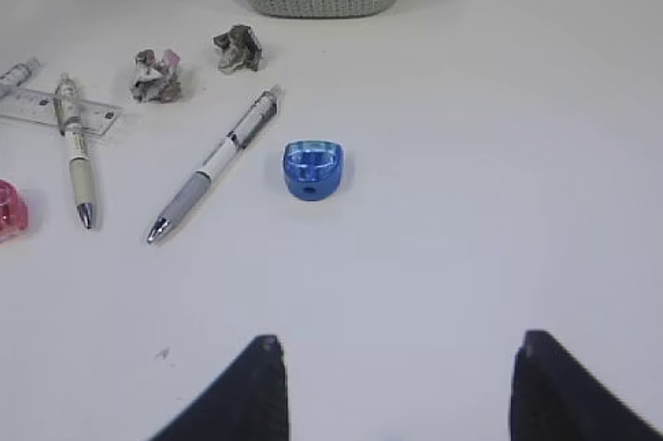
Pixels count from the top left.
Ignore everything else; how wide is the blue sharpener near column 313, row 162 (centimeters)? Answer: 3.6
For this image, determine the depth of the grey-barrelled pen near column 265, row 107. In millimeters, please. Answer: 467
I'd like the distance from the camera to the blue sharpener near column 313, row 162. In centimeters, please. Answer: 42.5
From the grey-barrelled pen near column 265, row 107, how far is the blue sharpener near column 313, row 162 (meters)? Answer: 0.071
